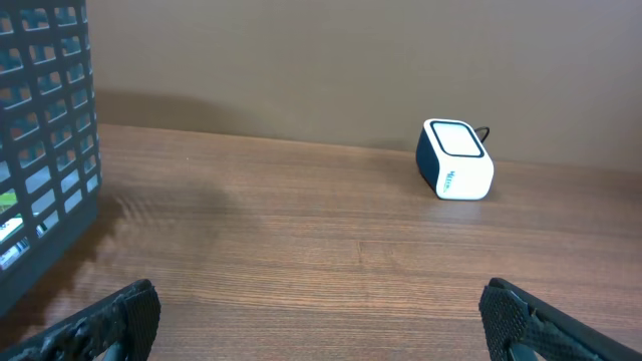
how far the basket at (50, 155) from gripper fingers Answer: about 304 mm
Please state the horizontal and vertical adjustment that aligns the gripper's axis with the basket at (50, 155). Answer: left: 235 mm; down: 31 mm
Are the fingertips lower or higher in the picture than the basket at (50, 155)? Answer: lower
